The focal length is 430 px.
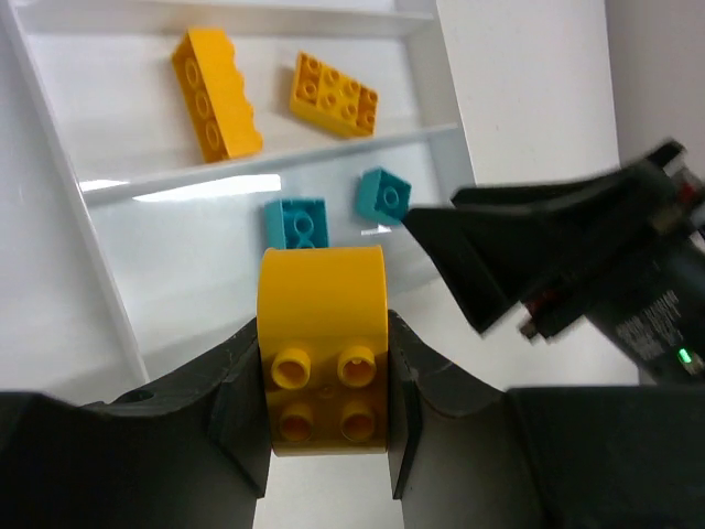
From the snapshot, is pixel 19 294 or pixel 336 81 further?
pixel 336 81

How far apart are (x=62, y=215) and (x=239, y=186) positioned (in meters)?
0.090

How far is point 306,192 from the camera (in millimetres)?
281

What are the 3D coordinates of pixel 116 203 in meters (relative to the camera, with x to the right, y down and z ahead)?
(-0.119, -0.033, 0.212)

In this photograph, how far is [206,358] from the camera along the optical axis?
98 mm

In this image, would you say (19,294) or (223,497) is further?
(19,294)

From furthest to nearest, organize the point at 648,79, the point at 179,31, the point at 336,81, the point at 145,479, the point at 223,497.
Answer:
the point at 648,79 > the point at 336,81 > the point at 179,31 > the point at 223,497 > the point at 145,479

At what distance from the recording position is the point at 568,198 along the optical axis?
178 millimetres

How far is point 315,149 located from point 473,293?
0.400 ft

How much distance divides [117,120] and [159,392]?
0.187 meters

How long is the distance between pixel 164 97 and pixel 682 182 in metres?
0.245

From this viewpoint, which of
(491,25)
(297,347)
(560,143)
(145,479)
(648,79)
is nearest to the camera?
(145,479)

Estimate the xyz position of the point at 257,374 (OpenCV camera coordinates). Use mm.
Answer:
(-23, 25, 103)

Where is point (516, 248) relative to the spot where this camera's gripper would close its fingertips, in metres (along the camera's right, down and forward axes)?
(0.081, -0.027, 0.052)

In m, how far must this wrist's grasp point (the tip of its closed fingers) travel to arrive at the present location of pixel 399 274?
0.186

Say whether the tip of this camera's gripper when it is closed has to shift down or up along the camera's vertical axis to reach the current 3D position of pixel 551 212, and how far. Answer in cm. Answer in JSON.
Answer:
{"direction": "up", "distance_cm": 4.1}

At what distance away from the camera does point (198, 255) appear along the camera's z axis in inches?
9.36

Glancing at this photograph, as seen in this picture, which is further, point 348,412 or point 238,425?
point 348,412

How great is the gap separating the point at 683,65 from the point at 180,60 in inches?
24.98

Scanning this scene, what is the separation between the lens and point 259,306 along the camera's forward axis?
0.354ft

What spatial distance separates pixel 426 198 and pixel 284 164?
13.2cm

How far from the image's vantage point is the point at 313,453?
11.9cm

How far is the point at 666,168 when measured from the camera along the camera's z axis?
207 millimetres

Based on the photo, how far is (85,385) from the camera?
20.4 centimetres

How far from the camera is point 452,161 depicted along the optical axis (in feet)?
1.123

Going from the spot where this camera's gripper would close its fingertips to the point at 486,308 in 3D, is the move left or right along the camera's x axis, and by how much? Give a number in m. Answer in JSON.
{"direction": "right", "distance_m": 0.072}

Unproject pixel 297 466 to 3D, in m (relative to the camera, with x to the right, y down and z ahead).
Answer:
(-0.037, 0.126, 0.276)
